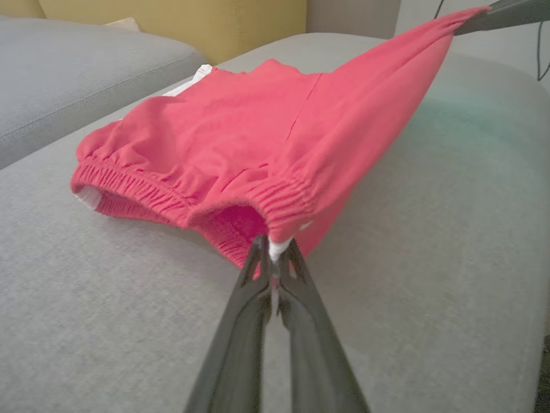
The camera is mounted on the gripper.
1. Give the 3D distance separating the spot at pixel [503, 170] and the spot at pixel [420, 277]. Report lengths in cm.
17.2 cm
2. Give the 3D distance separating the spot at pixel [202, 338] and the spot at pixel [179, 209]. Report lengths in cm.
7.7 cm
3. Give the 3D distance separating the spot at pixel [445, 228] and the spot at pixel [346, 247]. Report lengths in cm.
8.2 cm
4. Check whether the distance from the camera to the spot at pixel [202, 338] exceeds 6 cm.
Yes
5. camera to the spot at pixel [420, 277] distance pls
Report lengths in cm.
18.0 cm
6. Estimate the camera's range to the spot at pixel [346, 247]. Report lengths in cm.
19.0 cm
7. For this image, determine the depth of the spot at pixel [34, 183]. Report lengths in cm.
24.8 cm
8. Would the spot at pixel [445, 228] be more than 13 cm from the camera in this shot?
Yes
